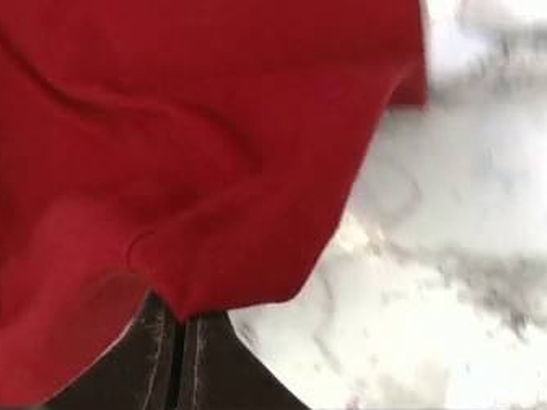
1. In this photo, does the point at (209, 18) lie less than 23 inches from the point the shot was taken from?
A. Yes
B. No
A. Yes
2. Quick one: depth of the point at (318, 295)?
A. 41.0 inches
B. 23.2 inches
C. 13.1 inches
C. 13.1 inches
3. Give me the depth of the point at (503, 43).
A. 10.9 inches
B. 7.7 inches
A. 10.9 inches
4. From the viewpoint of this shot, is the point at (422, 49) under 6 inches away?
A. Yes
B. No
B. No
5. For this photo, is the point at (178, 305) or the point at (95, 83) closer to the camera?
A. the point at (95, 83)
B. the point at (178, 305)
B. the point at (178, 305)
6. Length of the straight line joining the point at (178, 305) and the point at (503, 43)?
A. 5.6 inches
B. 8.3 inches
B. 8.3 inches
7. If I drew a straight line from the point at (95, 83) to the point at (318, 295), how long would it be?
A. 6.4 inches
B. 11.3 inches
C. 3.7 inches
A. 6.4 inches
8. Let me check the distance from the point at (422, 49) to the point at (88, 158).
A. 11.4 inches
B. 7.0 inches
B. 7.0 inches
